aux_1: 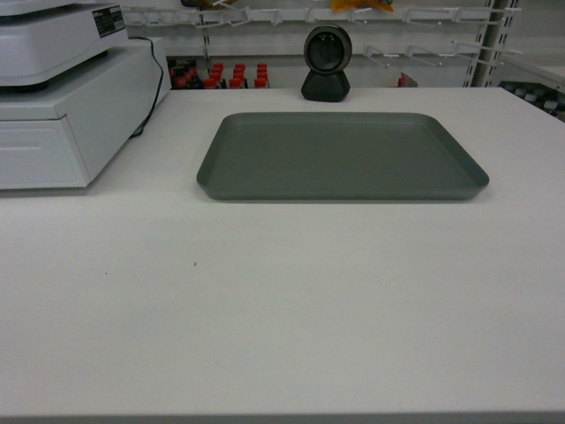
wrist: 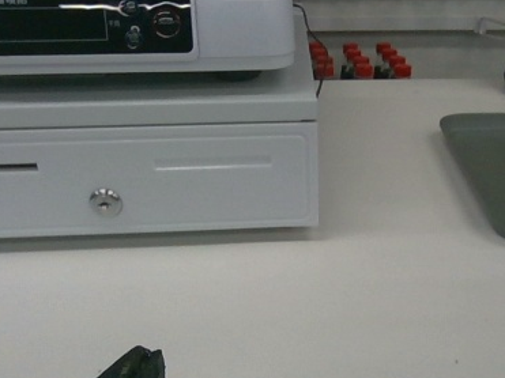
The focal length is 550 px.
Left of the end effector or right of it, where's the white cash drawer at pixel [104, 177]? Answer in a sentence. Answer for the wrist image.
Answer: Relative to the gripper, the white cash drawer at pixel [104, 177] is on the left.
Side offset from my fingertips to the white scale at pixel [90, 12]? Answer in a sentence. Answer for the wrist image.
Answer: Laterally, the white scale at pixel [90, 12] lies away from the gripper tips by 0.149m left.
